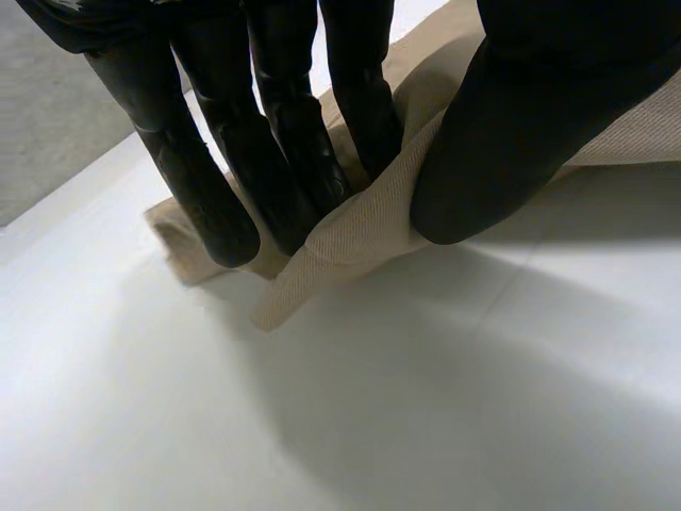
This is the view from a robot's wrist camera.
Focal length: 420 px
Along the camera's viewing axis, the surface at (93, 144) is 51.0 centimetres out.
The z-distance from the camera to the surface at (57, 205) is 43.0 centimetres.
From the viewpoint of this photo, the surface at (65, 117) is 48.5 centimetres away.
